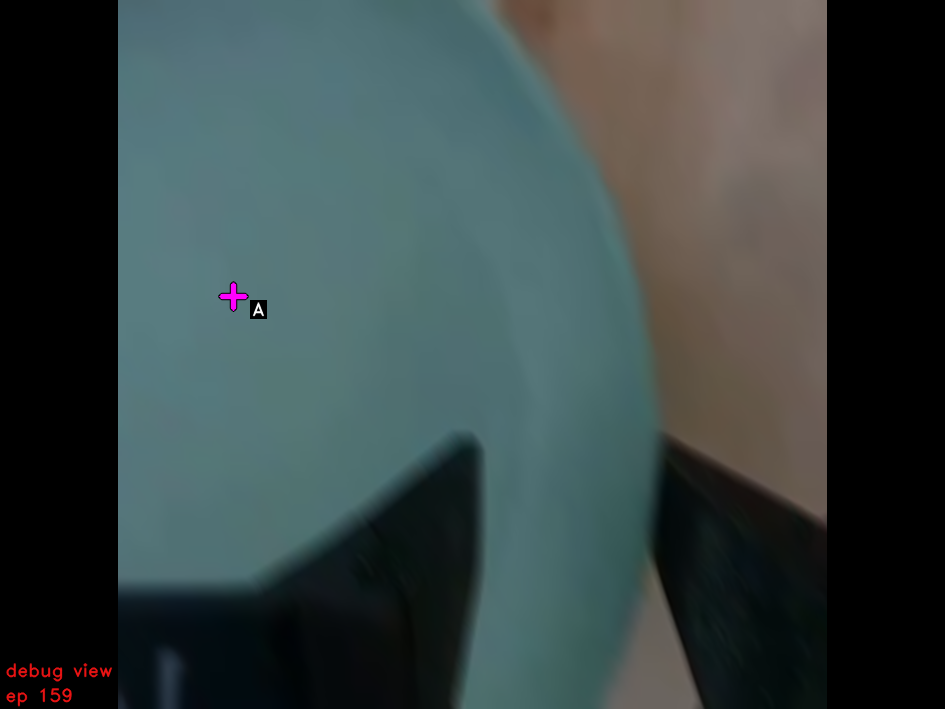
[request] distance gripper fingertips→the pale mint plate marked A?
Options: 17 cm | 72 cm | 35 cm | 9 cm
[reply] 9 cm
